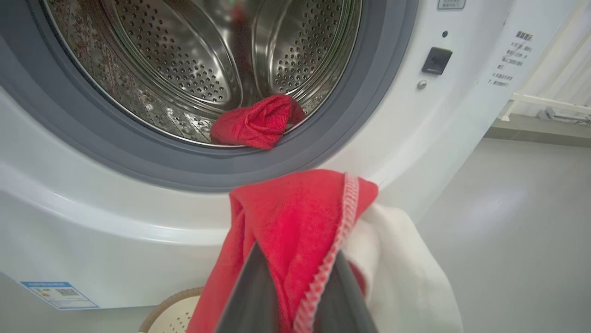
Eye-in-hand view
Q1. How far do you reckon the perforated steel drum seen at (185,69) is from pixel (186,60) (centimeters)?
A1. Straight line: 2 cm.

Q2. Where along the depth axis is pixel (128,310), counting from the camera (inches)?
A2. Its depth is about 15 in.

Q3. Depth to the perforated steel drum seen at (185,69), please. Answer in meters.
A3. 0.48 m.

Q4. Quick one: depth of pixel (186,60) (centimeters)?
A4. I'd estimate 47 cm.

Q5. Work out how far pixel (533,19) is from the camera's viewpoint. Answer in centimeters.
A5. Approximately 17 cm.

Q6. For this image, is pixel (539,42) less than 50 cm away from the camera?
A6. Yes

